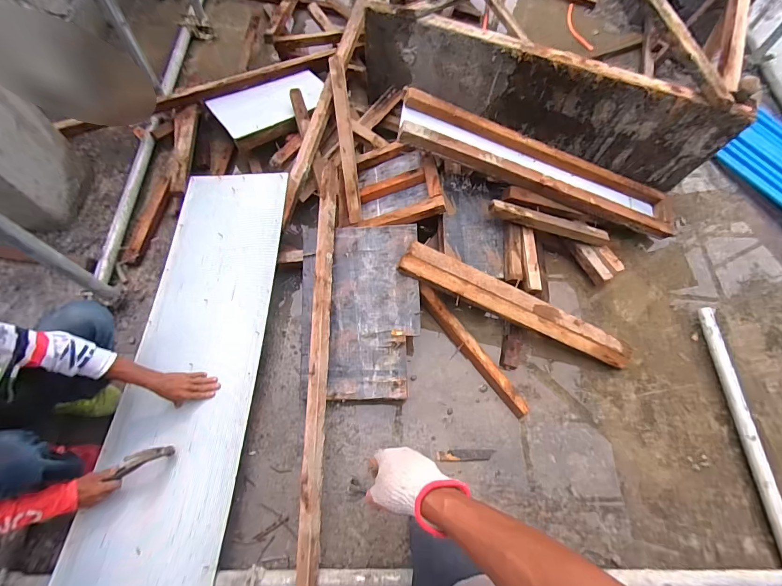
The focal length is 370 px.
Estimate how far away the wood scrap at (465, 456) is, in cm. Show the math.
Edges: (436, 455), (492, 455)
Physical size ≈ 18.6 cm
Apparent size = 492 - 436 = 56 px
Depth = focal length * physical size / apparent size = 370 * 18.6 / 56 = 122.9 cm
